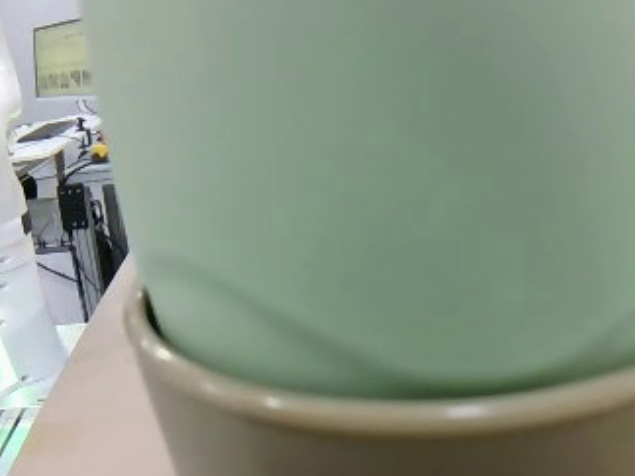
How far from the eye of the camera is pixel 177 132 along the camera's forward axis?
0.064 metres

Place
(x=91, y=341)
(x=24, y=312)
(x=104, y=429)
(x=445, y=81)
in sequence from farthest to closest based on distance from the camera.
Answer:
(x=24, y=312)
(x=91, y=341)
(x=104, y=429)
(x=445, y=81)

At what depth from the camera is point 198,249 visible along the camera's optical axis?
68 millimetres

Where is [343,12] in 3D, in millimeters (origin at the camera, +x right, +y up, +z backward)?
(2, 18, -54)

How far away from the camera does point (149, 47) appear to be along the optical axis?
63 mm

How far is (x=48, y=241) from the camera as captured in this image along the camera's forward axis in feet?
8.213

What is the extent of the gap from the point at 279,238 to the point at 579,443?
3.4 centimetres

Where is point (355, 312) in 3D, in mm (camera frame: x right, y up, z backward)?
(3, -7, -62)

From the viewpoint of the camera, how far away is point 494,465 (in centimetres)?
6.0

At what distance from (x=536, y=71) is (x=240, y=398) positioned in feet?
0.131

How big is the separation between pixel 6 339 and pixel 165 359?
836 mm

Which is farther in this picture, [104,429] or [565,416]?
[104,429]

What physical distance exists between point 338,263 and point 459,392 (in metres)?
0.017

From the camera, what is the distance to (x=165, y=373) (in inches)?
2.86

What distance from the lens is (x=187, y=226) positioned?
0.223 feet

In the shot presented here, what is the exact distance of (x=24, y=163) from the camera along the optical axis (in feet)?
7.443

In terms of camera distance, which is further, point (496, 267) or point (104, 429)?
point (104, 429)

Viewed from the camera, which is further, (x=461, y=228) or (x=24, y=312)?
(x=24, y=312)

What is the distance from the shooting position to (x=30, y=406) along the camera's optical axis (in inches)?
31.45

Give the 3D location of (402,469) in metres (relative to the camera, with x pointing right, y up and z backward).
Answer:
(0.008, -0.021, -0.061)

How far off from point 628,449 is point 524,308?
0.019m

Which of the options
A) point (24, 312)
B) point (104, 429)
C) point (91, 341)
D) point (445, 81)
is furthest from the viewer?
point (24, 312)
